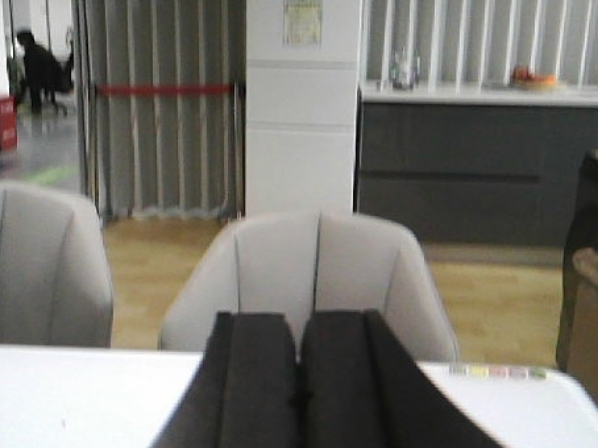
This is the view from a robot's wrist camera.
Operator: Looking at this photo, what's the depth of the spot at (398, 332)?
Robot: 1060 mm.
Operator: How far from the camera would you say the spot at (443, 385) is?
Robot: Estimated at 920 mm.
Operator: Need depth of the spot at (233, 261) from the camera.
Robot: Depth: 1128 mm.
